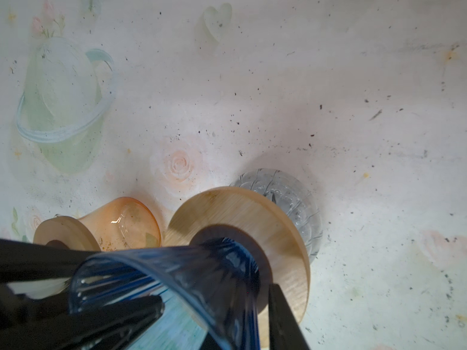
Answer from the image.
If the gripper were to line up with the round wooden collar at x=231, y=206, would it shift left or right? left
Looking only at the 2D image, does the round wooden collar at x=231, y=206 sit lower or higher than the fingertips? higher
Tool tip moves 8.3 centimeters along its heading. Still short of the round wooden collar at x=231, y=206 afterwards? no
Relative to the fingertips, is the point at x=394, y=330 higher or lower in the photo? lower
